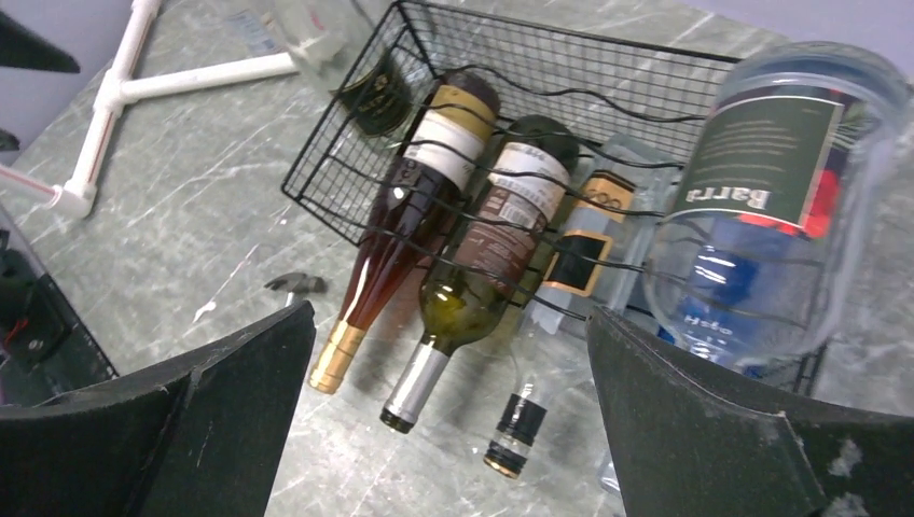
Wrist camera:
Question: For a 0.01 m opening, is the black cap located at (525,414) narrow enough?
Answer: no

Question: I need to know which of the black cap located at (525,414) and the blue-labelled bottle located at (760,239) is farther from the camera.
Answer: black cap

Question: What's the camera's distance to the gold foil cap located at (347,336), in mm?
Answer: 414

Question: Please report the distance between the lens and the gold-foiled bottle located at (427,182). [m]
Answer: 0.420

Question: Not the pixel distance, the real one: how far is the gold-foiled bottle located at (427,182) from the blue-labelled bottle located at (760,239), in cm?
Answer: 27.5

